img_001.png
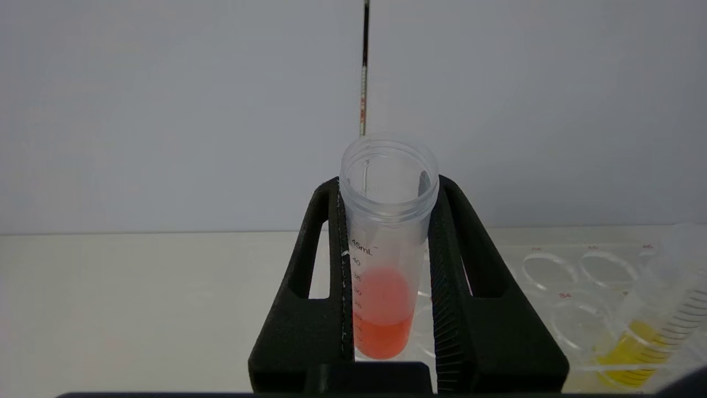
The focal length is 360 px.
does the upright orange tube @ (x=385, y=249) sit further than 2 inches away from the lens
Yes

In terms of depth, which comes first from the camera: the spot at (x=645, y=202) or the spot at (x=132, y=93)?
spot at (x=132, y=93)

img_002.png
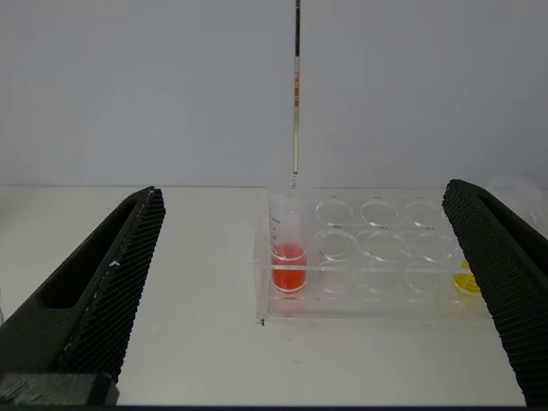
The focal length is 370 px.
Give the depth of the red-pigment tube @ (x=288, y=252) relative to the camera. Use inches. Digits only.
11.4

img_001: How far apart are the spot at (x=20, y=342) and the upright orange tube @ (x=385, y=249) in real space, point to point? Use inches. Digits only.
11.1

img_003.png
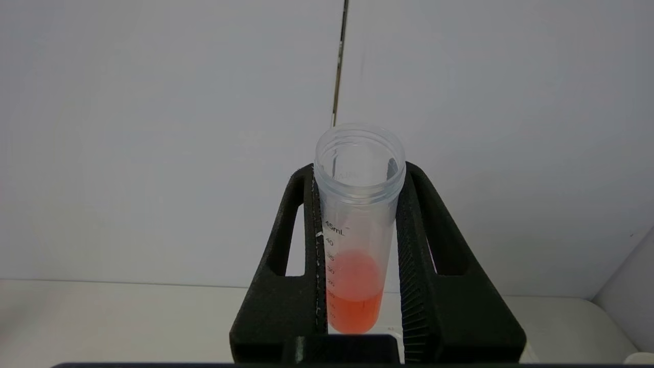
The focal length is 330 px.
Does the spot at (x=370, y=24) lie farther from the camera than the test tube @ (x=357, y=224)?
Yes

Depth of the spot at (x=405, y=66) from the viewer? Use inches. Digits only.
11.1

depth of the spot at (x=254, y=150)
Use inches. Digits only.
12.6

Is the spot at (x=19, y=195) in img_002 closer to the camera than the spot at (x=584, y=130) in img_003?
No

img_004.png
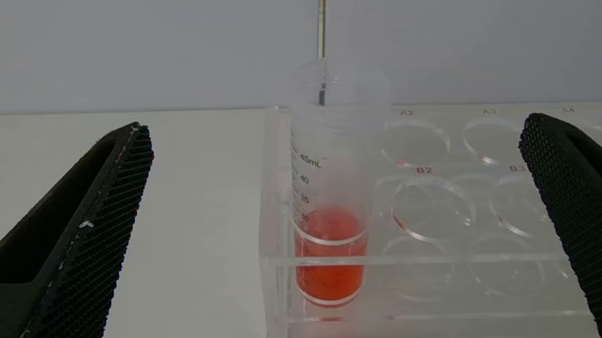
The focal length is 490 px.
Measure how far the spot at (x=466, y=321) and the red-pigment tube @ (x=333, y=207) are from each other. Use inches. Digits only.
3.5

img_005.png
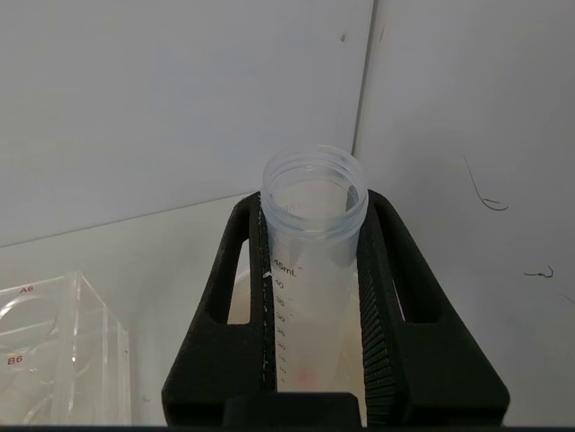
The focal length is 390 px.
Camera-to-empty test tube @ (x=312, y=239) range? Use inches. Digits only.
4.3

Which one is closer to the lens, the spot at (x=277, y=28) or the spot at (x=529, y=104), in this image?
spot at (x=529, y=104)

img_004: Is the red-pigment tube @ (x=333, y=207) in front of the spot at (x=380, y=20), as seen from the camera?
Yes

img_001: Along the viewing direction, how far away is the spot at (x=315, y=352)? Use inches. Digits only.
2.8

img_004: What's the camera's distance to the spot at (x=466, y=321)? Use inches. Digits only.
8.5

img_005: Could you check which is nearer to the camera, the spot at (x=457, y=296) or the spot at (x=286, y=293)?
spot at (x=286, y=293)

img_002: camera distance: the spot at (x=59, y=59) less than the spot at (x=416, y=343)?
No

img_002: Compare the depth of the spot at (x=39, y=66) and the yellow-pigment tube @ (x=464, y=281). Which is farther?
spot at (x=39, y=66)

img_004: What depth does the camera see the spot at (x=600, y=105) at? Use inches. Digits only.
13.3

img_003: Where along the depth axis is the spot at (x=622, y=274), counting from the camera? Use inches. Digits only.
17.2

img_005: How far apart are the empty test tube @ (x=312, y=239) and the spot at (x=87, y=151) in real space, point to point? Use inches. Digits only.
8.3

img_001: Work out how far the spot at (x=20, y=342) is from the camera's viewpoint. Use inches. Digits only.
9.6

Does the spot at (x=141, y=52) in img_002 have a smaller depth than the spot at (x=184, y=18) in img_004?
No

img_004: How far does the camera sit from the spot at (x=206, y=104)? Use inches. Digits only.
13.2

